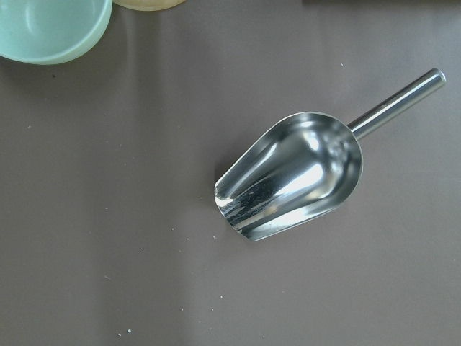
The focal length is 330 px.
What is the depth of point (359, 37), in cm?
34.7
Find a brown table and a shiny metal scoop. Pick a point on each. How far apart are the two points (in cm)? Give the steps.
Brown table: at (109, 238), depth ~ 34.5 cm
Shiny metal scoop: at (292, 176), depth ~ 32.3 cm
Difference across the image ~ 19.6 cm
Depth difference = 34.5 - 32.3 = 2.2 cm
Total distance = sqrt(difference across the image**2 + depth difference**2) = sqrt(19.6**2 + 2.2**2) = 19.7 cm
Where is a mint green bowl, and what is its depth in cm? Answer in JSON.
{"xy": [50, 29], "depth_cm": 33.6}
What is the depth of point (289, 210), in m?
0.327
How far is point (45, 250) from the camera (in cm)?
34.4
